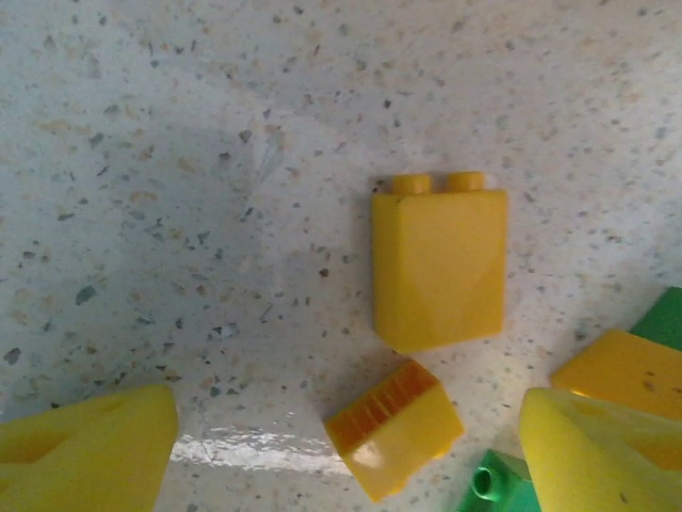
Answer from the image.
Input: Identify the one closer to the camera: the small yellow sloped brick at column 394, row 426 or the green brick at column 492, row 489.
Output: It looks like the small yellow sloped brick is nearer.
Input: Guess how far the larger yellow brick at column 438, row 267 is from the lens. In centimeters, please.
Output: Approximately 10.0 centimeters.
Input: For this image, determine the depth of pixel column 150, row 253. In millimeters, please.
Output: Roughly 92 millimeters.
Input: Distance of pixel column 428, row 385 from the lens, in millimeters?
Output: Its depth is about 107 millimeters.
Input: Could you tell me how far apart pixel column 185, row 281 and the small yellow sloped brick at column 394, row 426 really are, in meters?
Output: I'd say 0.062 meters.
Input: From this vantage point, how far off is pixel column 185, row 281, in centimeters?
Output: It's about 9.6 centimeters away.
